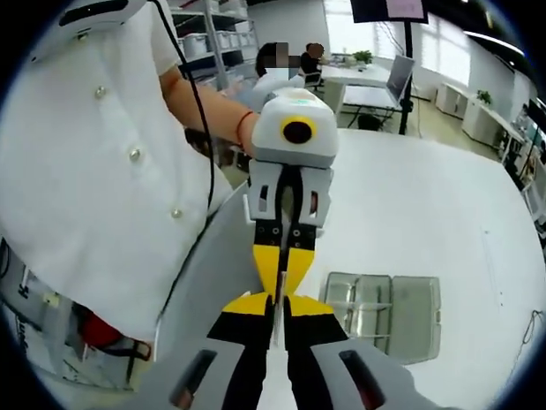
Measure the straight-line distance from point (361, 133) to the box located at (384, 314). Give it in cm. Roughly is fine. I'd say 65 cm.
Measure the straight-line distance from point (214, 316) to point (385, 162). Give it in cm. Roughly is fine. I'd say 61 cm.
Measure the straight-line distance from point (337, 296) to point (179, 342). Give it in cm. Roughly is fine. I'd say 27 cm.
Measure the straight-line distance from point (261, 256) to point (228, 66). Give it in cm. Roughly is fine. I'd say 304 cm.
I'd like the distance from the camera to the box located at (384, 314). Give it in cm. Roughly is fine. I'd say 24 cm.
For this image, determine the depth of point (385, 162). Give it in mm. 516 mm or so.
